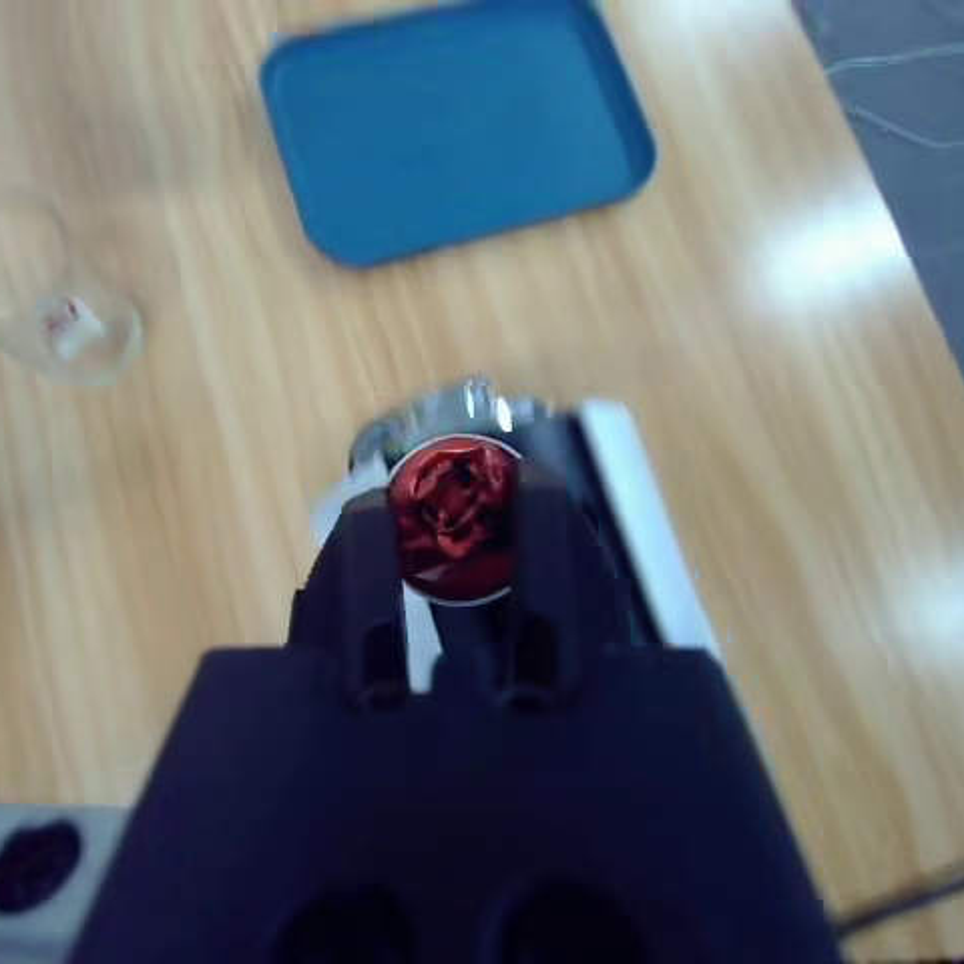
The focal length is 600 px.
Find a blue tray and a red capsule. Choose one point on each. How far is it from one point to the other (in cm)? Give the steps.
Blue tray: pixel (458, 121), depth ≈ 40.4 cm
Red capsule: pixel (456, 505), depth ≈ 11.4 cm
Gap in the image plane ≈ 26.3 cm
Depth gap = 40.4 − 11.4 = 29.0 cm
Total distance = √(gap in the image plane² + depth gap²) = √(26.3² + 29.0²) = 39.1 cm
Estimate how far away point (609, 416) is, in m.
0.156
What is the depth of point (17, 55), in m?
0.390
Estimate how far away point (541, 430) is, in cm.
14.5
